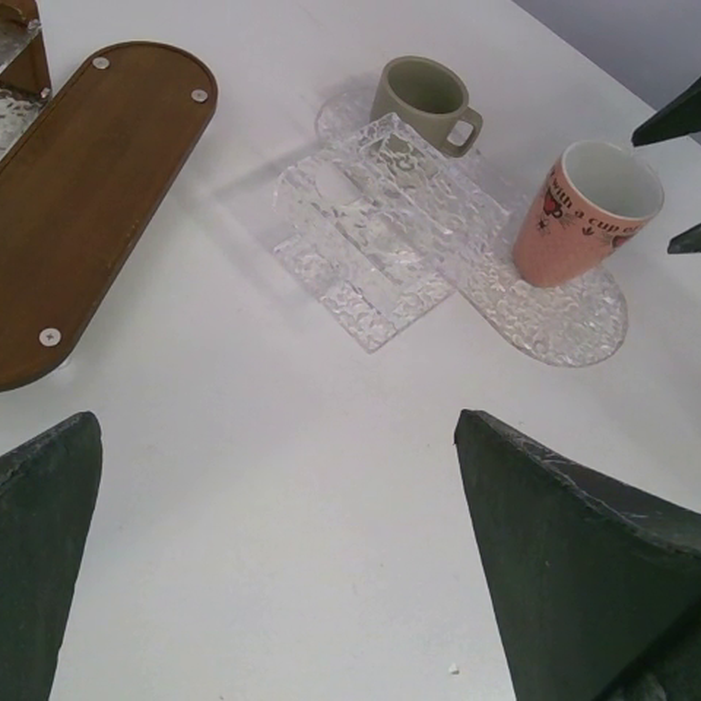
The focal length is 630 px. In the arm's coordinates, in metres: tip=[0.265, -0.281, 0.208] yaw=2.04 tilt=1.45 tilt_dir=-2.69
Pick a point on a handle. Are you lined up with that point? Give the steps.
Handle: pixel (470, 113)
Spot straight below the gripper: (214, 595)
Offset right in the picture: about 0.163 m
Offset up in the picture: about 0.331 m
Picture right, in the arm's axes = (cos(yaw), sin(yaw)) = (cos(2.04), sin(2.04)) = (-0.452, 0.892)
Picture up, in the arm's axes = (-sin(yaw), cos(yaw)) = (-0.892, -0.452)
Move = offset right * picture right + offset up * picture up = 0.163 * (-0.452, 0.892) + 0.331 * (-0.892, -0.452) = (-0.369, -0.004) m
New position = tip + move = (0.265, -0.281) + (-0.369, -0.004) = (-0.104, -0.285) m
Length of the move = sqrt((-0.369)^2 + (-0.004)^2) = 0.369 m
Lined up (within 0.02 m)? 0.369 >= 0.02, so no
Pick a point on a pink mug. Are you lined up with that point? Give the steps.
Pink mug: pixel (599, 197)
Spot straight below the gripper: (214, 595)
Offset right in the picture: about 0.229 m
Offset up in the picture: about 0.236 m
Picture right, in the arm's axes = (cos(yaw), sin(yaw)) = (cos(2.04), sin(2.04)) = (-0.452, 0.892)
Picture up, in the arm's axes = (-sin(yaw), cos(yaw)) = (-0.892, -0.452)
Move = offset right * picture right + offset up * picture up = 0.229 * (-0.452, 0.892) + 0.236 * (-0.892, -0.452) = (-0.314, 0.098) m
New position = tip + move = (0.265, -0.281) + (-0.314, 0.098) = (-0.049, -0.183) m
Length of the move = sqrt((-0.314)^2 + 0.098^2) = 0.329 m
Lined up (within 0.02 m)? 0.329 >= 0.02, so no
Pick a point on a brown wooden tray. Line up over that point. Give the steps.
Brown wooden tray: pixel (13, 270)
Spot straight below the gripper: (214, 595)
Offset right in the picture: about -0.127 m
Offset up in the picture: about 0.167 m
Picture right, in the arm's axes = (cos(yaw), sin(yaw)) = (cos(2.04), sin(2.04)) = (-0.452, 0.892)
Picture up, in the arm's axes = (-sin(yaw), cos(yaw)) = (-0.892, -0.452)
Move = offset right * picture right + offset up * picture up = -0.127 * (-0.452, 0.892) + 0.167 * (-0.892, -0.452) = (-0.092, -0.189) m
New position = tip + move = (0.265, -0.281) + (-0.092, -0.189) = (0.173, -0.470) m
Length of the move = sqrt((-0.092)^2 + (-0.189)^2) = 0.210 m
Lined up to begin with (within 0.02 m)? 0.210 >= 0.02, so no
